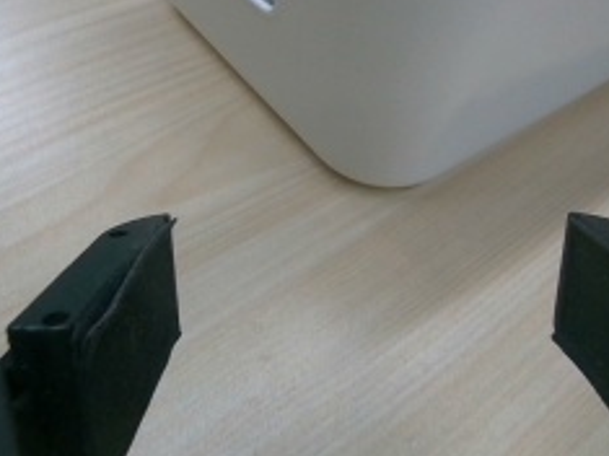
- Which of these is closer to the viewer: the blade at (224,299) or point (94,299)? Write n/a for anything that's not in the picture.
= n/a
- what is distance of point (369,182) to the camera
Give it in centimeters. Digits only.
= 20.4
- Verify: the white plastic tub at (449,63) has smaller depth from the camera than point (216,128). Yes or no? Write n/a for anything that's not in the picture.
= Yes.
